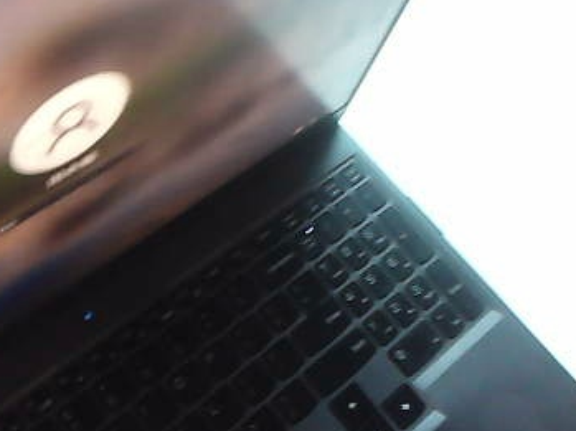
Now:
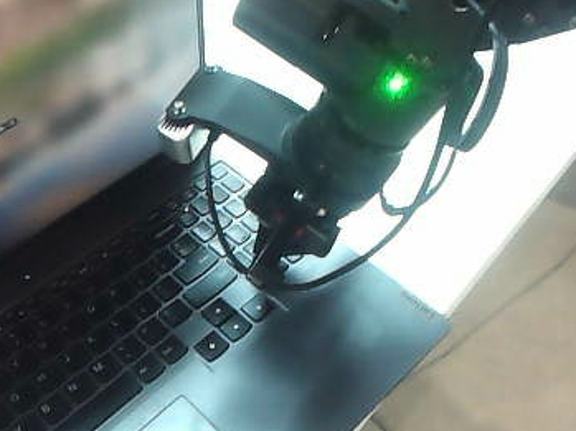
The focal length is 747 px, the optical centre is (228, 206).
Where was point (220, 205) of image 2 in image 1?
[355, 229]
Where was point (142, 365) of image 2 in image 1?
out of view
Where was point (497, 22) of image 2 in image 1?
moved
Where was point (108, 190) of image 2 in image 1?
[210, 196]
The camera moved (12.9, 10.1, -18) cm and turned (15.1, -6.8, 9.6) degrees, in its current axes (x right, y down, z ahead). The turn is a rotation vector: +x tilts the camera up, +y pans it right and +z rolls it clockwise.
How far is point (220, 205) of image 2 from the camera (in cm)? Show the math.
In image 1: (355, 229)
Lens distortion: small
Without the rotation = (355, 229) rotated by (-15.1, 6.8, -9.6) degrees = (475, 404)
Shift in x = 475 − 220 = 255 px
Pixels from centre = 475 − 228 = 247 px
Depth = (focal length × move right − pixels from centre × move ahead) ÷ shift = (747 × 12.9 − 247 × (-18)) ÷ 255 = (9636.3 − (-4446)) ÷ 255 = 14082.3 ÷ 255 = 55.2 cm
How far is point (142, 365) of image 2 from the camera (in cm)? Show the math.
In image 1: out of view, so can't triangulate
Depth by eye ≈ 46.8 cm
